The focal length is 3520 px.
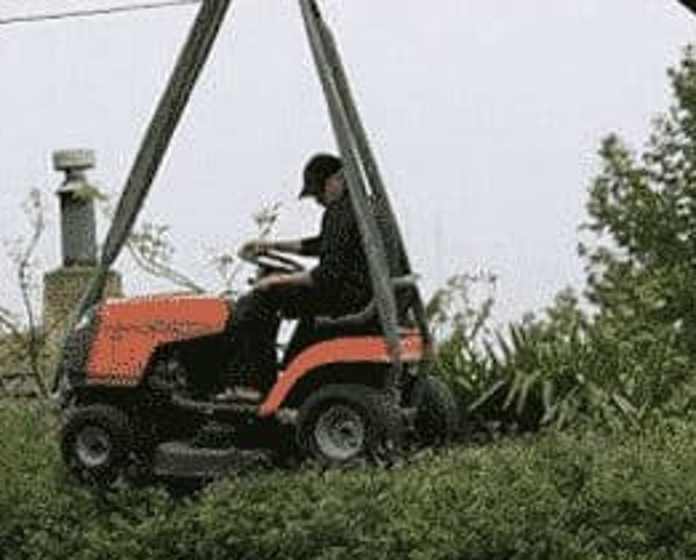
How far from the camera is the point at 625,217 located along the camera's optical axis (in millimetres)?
68811

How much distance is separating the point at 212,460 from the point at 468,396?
432cm

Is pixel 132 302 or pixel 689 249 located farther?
pixel 689 249

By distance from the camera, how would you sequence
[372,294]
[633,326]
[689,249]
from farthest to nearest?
1. [689,249]
2. [633,326]
3. [372,294]

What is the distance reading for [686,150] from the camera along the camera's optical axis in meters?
69.8

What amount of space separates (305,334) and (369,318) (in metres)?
0.43

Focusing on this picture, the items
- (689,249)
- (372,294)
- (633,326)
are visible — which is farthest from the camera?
(689,249)

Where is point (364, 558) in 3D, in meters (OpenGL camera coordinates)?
(0.08, -1.37, -17.27)

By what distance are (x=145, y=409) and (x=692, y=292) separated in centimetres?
4696

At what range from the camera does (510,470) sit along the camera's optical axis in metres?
17.4

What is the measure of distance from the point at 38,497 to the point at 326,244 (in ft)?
7.92

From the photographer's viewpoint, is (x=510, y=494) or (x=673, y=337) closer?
(x=510, y=494)

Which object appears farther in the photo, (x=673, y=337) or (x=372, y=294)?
(x=673, y=337)

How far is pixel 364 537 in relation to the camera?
17282mm

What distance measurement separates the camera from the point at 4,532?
18605 mm

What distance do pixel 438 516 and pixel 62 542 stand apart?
87.0 inches

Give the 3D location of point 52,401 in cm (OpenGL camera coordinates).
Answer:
(-158, -65, -1891)

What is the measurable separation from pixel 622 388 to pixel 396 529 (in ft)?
16.2

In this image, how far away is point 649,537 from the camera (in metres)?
17.0

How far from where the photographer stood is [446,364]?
71.8ft

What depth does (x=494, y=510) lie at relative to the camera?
17.0m

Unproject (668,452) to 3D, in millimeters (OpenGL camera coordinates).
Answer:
(1580, -849, -17348)

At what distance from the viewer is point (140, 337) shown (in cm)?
1771
